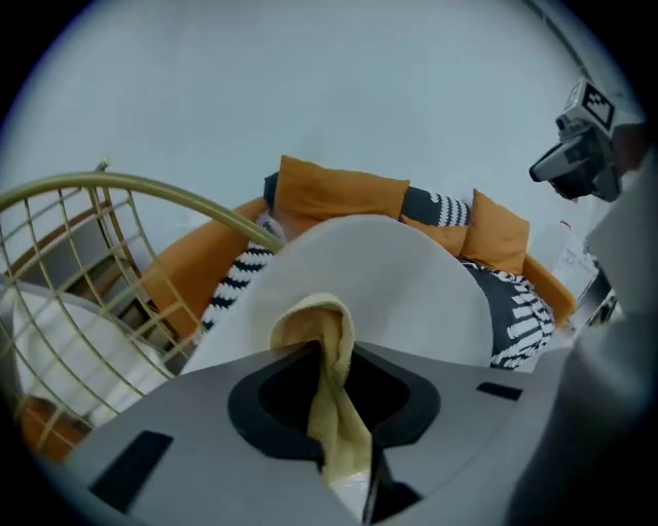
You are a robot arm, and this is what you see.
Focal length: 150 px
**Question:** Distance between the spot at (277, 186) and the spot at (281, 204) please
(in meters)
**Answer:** 0.090m

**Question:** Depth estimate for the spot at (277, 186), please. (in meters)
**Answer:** 0.591m

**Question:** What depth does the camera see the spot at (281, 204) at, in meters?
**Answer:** 0.584m

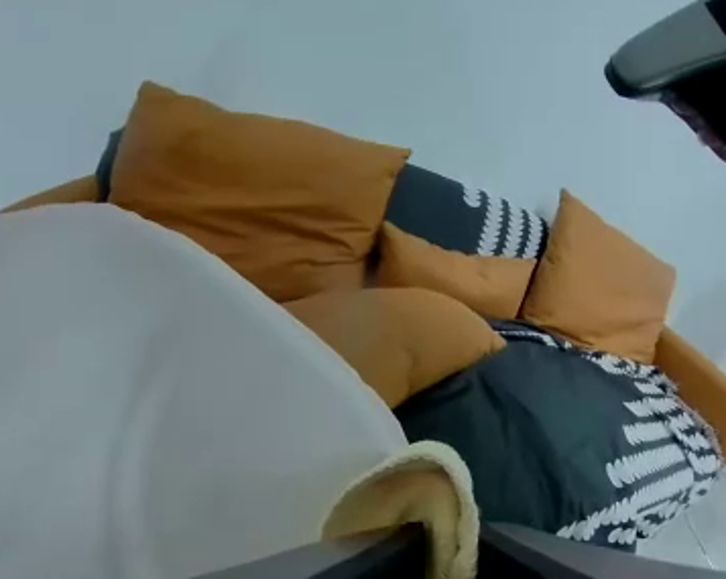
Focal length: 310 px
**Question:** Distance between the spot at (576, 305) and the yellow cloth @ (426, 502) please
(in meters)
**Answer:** 0.799m

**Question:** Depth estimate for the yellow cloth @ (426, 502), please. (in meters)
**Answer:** 0.086m

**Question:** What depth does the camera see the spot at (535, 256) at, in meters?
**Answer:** 0.766m

